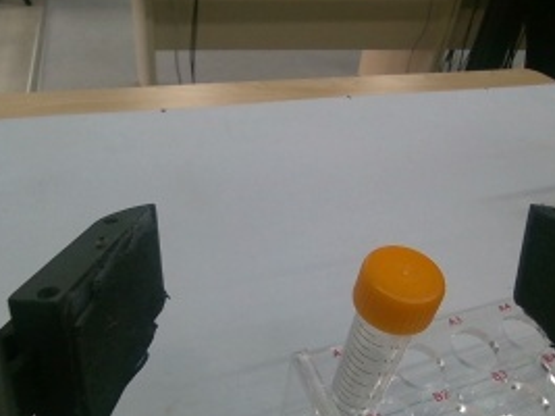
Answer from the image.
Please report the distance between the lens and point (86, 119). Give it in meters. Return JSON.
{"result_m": 0.396}
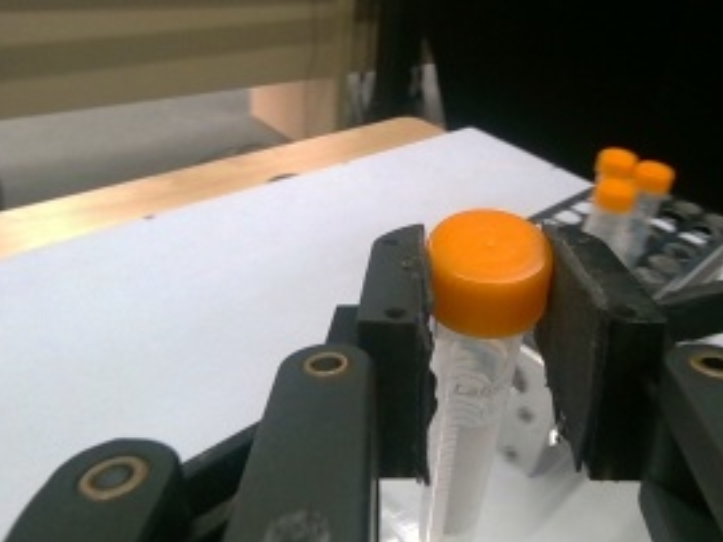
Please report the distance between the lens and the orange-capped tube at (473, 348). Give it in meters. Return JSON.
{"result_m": 0.105}
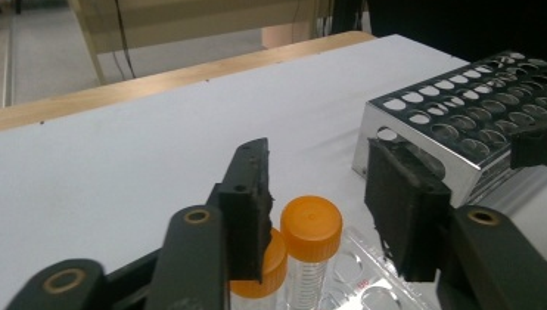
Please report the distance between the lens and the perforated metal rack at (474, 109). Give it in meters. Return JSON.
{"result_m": 0.254}
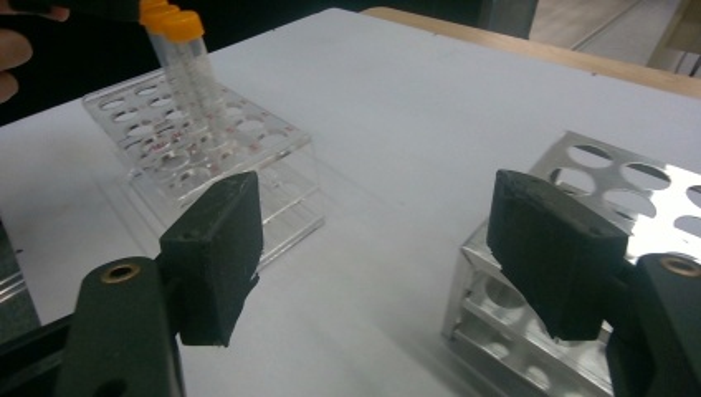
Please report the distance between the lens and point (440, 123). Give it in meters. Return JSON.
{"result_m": 0.325}
